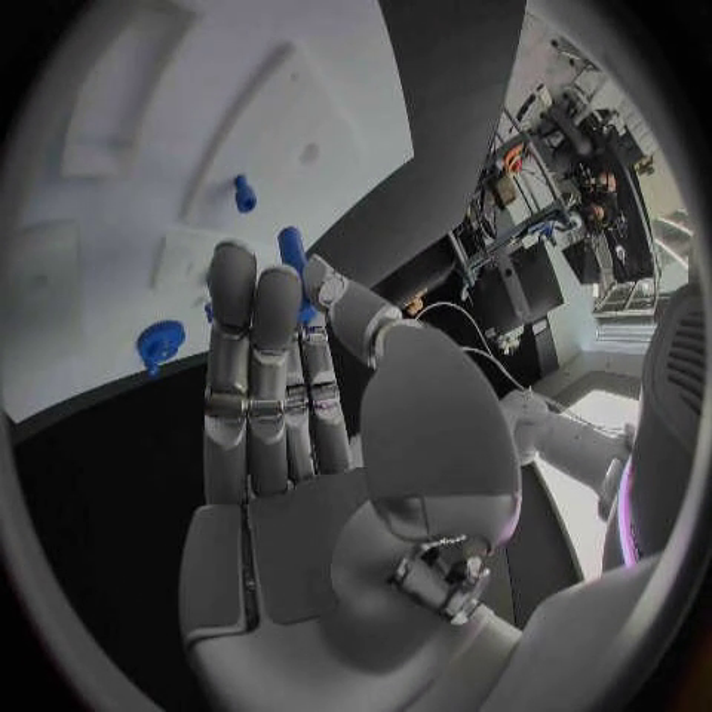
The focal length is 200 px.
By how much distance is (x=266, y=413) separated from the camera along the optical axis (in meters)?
0.083

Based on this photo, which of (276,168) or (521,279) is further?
(521,279)

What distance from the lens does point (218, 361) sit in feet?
0.227

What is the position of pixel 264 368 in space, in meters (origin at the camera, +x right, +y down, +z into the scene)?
(-0.036, 0.005, 0.080)

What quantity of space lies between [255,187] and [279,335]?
0.106m

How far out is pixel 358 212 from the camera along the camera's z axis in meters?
0.227

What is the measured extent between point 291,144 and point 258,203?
47mm

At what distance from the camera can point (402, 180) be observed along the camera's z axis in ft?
0.667

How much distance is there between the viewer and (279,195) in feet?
0.441

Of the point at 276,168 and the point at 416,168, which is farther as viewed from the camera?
the point at 416,168

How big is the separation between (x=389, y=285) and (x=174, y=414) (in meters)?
1.316

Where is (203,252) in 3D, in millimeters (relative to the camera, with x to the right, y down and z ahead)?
(-123, -69, 133)

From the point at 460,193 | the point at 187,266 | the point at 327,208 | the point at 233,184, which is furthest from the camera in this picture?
the point at 460,193

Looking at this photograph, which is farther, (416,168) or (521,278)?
(521,278)

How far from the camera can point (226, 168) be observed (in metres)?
0.087

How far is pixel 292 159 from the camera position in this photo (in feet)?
0.365

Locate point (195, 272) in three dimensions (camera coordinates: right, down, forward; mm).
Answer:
(-141, -60, 143)

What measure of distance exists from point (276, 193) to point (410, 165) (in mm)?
156

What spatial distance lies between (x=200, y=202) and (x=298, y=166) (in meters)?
0.073

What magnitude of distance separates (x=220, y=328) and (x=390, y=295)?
52.59 inches

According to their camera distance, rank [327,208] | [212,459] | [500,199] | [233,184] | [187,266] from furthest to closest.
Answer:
1. [500,199]
2. [327,208]
3. [187,266]
4. [233,184]
5. [212,459]

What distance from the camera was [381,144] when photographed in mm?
137

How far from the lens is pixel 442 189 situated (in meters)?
0.260
